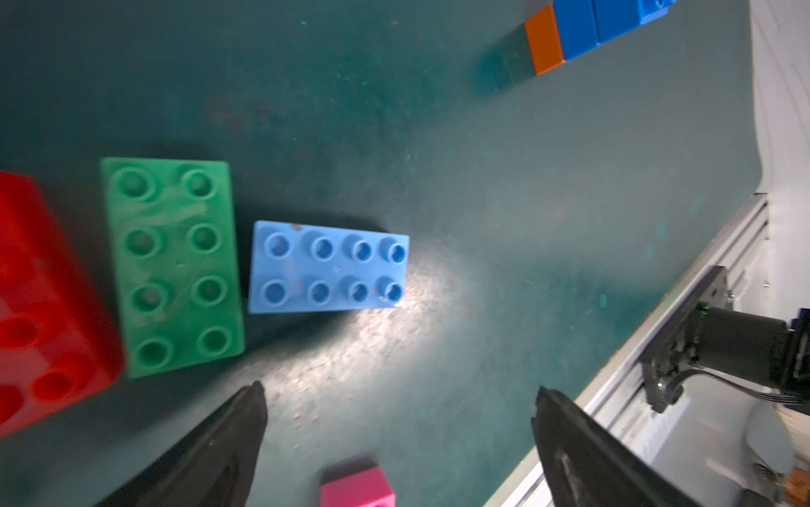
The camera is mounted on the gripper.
Prompt: Sliding the pink brick seen at (364,490) straight sideways in the image until it meets the green brick seen at (170,206), which direction would it travel: left or right?
Response: Left.

Prompt: If someone at the camera is told to take the rightmost of the two, which do they pick, the pink brick seen at (364,490) or the green brick seen at (170,206)?
Response: The pink brick.

